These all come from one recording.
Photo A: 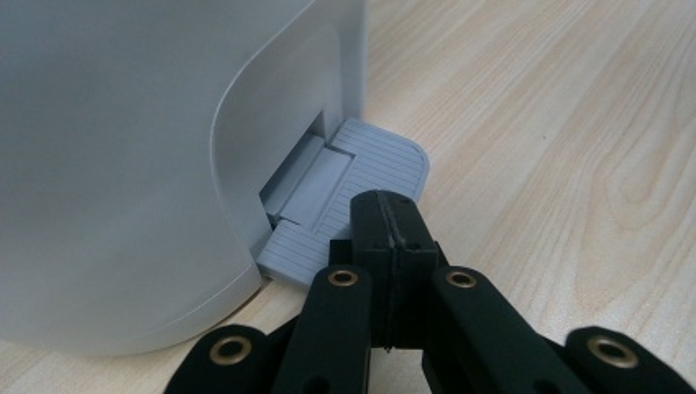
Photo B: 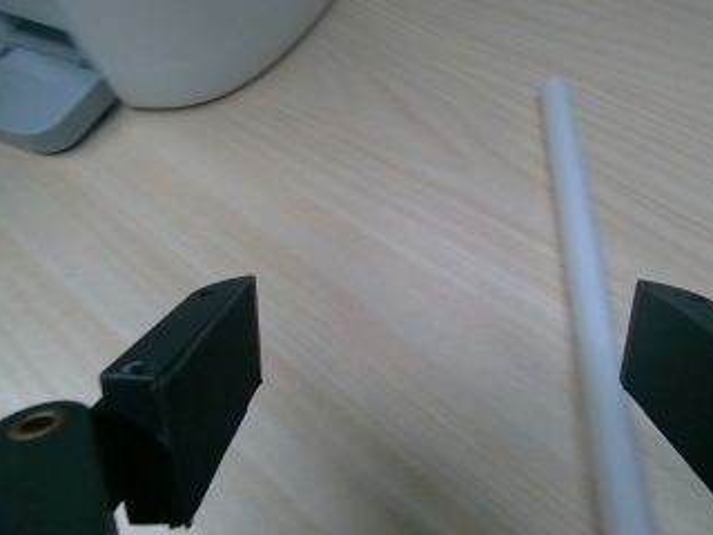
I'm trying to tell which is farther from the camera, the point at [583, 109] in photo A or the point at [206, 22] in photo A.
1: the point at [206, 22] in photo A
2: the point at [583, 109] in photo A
2
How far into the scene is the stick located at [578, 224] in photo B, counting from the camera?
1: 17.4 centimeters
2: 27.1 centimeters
1
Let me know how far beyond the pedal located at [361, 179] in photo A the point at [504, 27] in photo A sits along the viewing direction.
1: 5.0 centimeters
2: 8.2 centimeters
2
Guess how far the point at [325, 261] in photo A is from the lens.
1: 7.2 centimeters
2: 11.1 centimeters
2
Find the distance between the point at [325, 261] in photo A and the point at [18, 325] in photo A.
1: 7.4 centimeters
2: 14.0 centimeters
1
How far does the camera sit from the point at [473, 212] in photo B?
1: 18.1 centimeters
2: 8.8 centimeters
1
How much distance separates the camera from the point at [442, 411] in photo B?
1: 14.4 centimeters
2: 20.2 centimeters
1
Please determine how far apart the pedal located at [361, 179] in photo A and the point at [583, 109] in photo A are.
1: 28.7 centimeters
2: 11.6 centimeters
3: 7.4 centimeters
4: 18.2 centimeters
2
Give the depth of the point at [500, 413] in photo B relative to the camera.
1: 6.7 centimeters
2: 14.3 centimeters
2
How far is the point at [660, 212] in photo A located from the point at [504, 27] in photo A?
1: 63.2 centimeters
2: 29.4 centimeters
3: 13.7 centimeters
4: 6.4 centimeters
3
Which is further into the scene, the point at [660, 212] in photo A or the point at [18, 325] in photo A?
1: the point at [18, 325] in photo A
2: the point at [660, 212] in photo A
2
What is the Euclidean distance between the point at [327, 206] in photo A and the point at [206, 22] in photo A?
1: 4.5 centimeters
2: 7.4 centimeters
2
